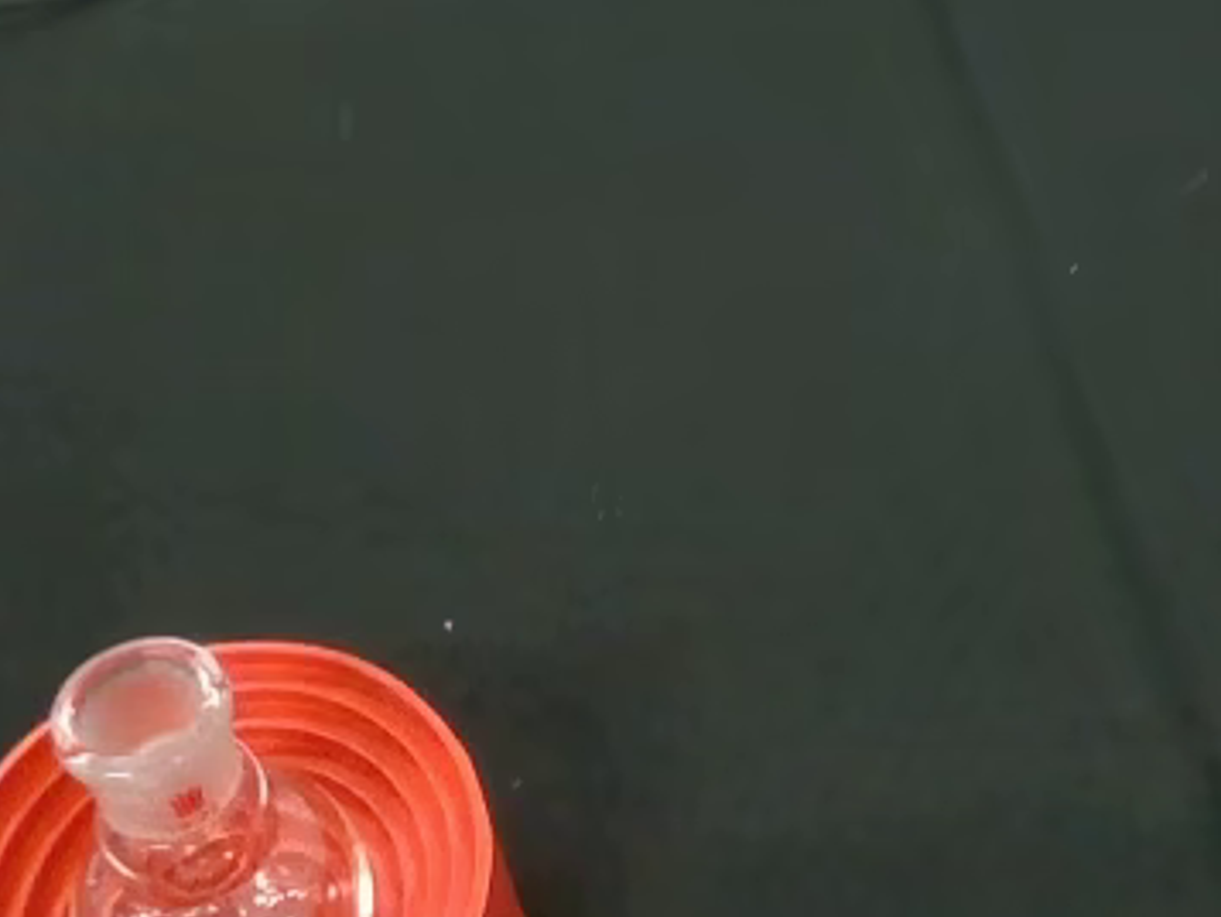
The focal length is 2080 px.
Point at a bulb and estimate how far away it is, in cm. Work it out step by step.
Pixel: (227, 891)
Edge pixels: (95, 855), (347, 831)
Span in pixels = sqrt((347 - 95)**2 + (855 - 831)**2) = 253 px
Real span ~ 4.3 cm
Distance = focal length * real span / span in pixels = 2080 * 4.3 / 253 = 35.4 cm
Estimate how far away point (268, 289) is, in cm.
50.3
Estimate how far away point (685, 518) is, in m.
0.447
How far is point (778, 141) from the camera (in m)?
0.520
